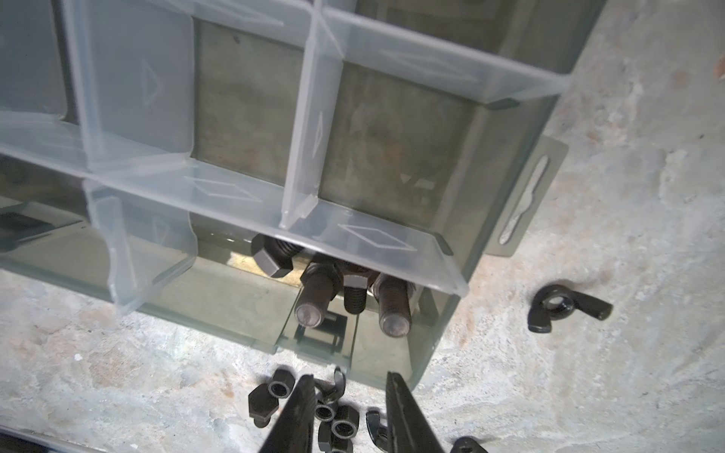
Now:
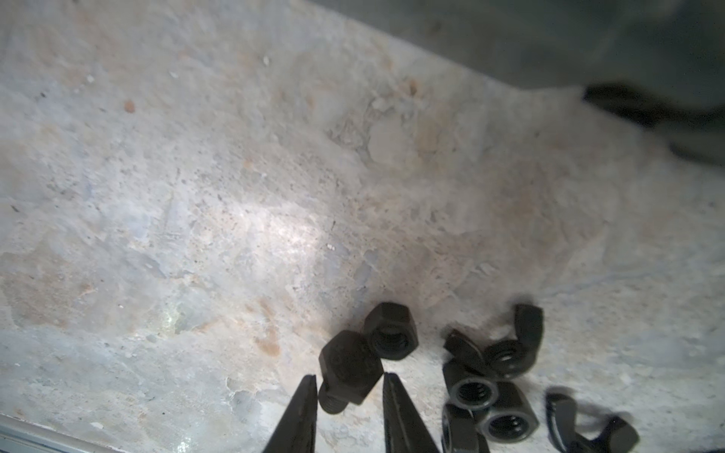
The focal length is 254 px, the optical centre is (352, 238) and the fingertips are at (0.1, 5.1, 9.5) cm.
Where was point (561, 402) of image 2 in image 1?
[370, 415]
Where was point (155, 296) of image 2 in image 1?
[169, 370]
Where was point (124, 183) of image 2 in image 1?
[155, 323]
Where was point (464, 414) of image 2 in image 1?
[325, 424]
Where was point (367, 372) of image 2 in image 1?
[269, 405]
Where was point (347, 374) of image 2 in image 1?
[258, 406]
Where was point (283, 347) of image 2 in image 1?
[235, 393]
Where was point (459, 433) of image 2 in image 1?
[322, 435]
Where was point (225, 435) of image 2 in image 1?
[211, 447]
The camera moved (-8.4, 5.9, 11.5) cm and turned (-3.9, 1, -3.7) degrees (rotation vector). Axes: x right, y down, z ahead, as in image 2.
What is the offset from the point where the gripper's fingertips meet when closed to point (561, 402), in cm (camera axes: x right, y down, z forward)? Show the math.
Match in image 1: (370, 415)
Lens distortion: small
Without the rotation = (370, 415) rotated by (3.9, -1, 3.7) degrees = (354, 391)
Disparity in x = 354 - 561 = -207 px
Pixels from centre = 354 - 352 = 2 px
Depth = (focal length * move right - pixels from centre * move ahead) / disparity = (254 * (-8.4) - 2 * 11.5) / (-207) = (-2133.6 - 23) / (-207) = -2156.6 / (-207) = 10.4 cm
Right of the camera ~ 8.6 cm
Down from the camera ~ 6.3 cm
Offset = (right, down, depth) - fingertips = (8.6, 6.3, 10.4) - (0.1, 5.1, 9.5) = (8.5, 1.2, 0.9) cm
Between the fingers? no
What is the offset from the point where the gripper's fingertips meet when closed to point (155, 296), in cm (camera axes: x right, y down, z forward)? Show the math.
Match in image 1: (169, 370)
Lens distortion: small, but non-square pixels can throw off triangulation
Depth ~ 11.6 cm
Right of the camera ~ -9.0 cm
Down from the camera ~ 2.4 cm
Offset = (right, down, depth) - fingertips = (-9.0, 2.4, 11.6) - (0.1, 5.1, 9.5) = (-9.1, -2.7, 2.1) cm
Between the fingers? no
